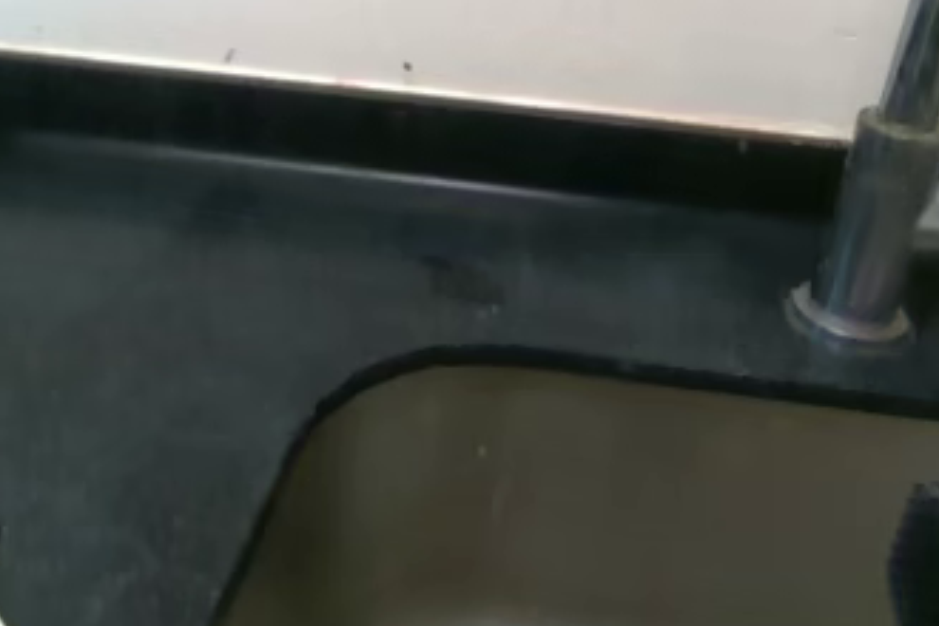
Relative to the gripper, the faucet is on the right.
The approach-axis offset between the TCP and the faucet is 246 mm.
